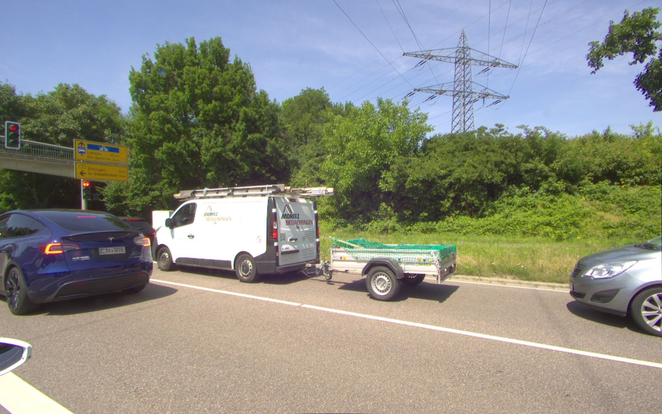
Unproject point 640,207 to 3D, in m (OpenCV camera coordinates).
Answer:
(13.44, -0.24, 14.74)

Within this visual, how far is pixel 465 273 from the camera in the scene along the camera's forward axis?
8.39m

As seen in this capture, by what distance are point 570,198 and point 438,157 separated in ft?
21.5

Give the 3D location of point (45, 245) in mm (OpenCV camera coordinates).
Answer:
(-4290, 467, 5079)

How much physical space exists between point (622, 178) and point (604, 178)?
0.72 metres

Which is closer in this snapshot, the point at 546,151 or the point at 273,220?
the point at 273,220

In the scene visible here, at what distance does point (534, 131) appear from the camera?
689 inches

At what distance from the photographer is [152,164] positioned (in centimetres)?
2623

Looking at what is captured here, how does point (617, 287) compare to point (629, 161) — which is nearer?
point (617, 287)

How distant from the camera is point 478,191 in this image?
17.5 m

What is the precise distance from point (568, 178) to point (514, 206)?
3.05 m

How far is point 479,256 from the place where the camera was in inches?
359

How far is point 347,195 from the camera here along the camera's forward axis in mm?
21418

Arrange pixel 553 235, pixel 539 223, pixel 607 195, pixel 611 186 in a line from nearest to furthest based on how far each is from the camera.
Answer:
pixel 553 235, pixel 539 223, pixel 607 195, pixel 611 186

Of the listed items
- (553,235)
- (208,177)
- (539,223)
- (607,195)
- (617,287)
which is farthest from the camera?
(208,177)

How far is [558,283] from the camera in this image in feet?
24.1

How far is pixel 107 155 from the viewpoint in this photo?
864 inches

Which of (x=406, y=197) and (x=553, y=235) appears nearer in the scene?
(x=553, y=235)

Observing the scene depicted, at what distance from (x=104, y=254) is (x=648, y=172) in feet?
73.2

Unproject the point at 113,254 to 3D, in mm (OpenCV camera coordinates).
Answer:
(-3572, 641, 5554)

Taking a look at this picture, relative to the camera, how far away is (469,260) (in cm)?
870

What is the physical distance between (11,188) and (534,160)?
4367cm

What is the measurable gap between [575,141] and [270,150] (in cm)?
2000
